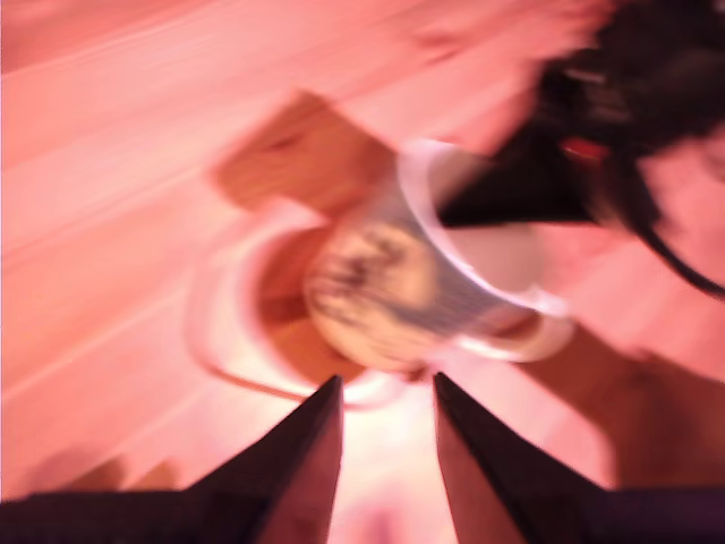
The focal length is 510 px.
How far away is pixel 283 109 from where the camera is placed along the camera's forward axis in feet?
1.026

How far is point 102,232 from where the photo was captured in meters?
0.256

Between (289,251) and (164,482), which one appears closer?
(164,482)

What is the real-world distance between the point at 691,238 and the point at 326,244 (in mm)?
314

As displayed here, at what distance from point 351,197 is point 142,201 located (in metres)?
0.117

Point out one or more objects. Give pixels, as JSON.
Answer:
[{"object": "held cup", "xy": [385, 283]}]

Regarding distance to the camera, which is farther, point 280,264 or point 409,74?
point 409,74

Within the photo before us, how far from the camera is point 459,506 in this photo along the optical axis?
0.348 ft

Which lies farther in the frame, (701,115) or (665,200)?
(665,200)

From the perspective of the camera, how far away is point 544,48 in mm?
415

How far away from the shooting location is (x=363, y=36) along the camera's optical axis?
1.148 feet

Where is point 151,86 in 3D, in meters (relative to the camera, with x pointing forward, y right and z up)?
(0.285, -0.124, 0.108)

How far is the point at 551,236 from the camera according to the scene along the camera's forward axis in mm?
369

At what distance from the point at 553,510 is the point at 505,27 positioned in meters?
0.419

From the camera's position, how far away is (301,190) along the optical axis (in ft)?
0.995

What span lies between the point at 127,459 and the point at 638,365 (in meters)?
0.328

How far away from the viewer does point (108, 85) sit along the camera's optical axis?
276 mm

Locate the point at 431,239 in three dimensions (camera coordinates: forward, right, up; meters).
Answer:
(0.187, 0.021, 0.015)
